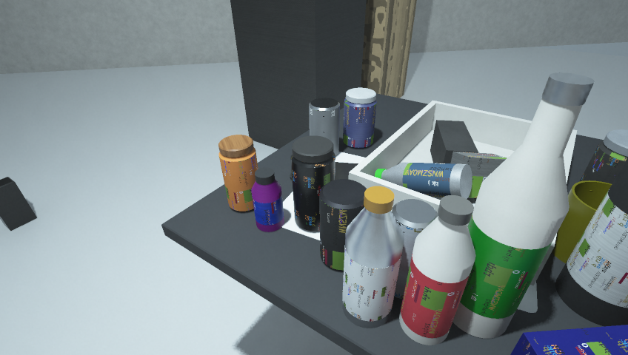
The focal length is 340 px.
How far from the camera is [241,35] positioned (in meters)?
1.78

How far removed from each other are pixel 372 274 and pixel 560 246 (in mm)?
331

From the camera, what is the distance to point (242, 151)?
539 mm

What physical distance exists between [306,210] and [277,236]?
7.1 centimetres

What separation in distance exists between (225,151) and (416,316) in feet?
1.18

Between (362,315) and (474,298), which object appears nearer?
(474,298)

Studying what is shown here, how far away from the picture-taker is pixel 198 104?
2.67 meters

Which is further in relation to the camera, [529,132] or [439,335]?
[439,335]

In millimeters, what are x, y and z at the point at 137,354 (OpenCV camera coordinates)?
(-530, 532, 1011)

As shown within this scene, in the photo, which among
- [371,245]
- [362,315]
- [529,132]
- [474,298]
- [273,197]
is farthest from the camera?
[273,197]

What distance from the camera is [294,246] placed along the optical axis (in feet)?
1.75

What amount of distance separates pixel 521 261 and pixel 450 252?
0.07 m

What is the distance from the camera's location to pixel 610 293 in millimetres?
390

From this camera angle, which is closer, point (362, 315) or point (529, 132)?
point (529, 132)

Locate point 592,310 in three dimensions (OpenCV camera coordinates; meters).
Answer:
(0.341, 0.162, 0.411)

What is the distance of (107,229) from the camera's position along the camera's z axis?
1473 millimetres

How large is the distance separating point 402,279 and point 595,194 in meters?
0.34

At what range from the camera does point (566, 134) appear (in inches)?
10.90

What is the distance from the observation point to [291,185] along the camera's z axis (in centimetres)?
67.4

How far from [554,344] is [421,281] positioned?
5.34 inches

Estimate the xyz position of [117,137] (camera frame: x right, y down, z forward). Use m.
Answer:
(-1.289, -0.260, 2.209)

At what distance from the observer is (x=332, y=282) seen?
18.72 inches

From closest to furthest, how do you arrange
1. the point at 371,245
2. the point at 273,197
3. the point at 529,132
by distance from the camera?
the point at 529,132
the point at 371,245
the point at 273,197
